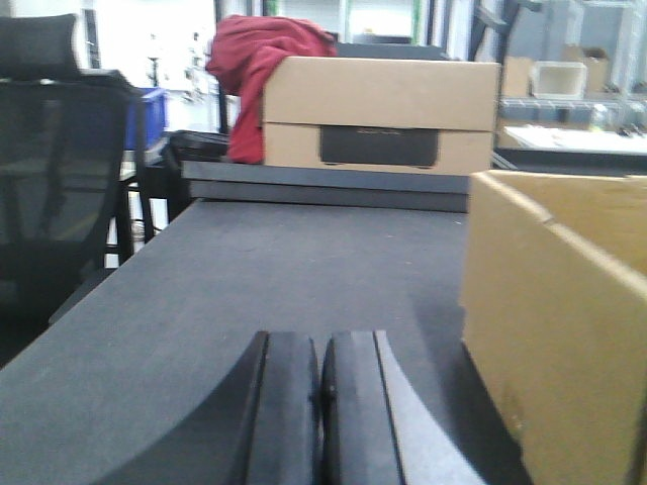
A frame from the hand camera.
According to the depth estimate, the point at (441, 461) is 70 mm from the camera.
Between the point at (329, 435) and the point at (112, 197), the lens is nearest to the point at (329, 435).
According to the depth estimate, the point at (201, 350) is 518 mm from the camera.
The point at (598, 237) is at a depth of 499 mm.
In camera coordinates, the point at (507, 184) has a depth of 499 mm.
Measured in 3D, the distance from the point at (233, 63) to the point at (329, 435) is 982 mm.
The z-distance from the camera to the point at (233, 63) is 985 mm.
